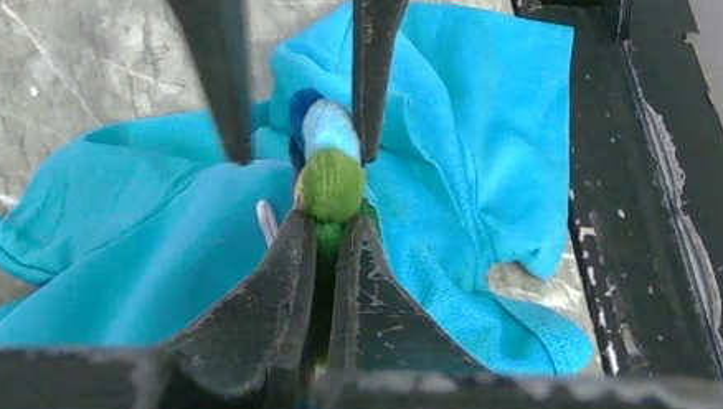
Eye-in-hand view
(1) Depth estimate for point column 395, row 150, please. In cm, please.
Solution: 30
(2) Is point column 276, row 89 further back in the scene than point column 662, row 94? Reply YES or NO.
Solution: NO.
(3) distance camera point column 444, row 144
In cm, please.
Solution: 30
(4) How far does the camera sit from point column 565, row 267 (cm)?
Solution: 36
(5) camera to point column 231, row 350 distance pls
In cm, please.
Solution: 8
(6) How far would I have to move to get from point column 395, row 150 to point column 565, row 267 in a straight line (cm)?
Solution: 12
(7) distance camera point column 595, row 398
In cm, please.
Solution: 3
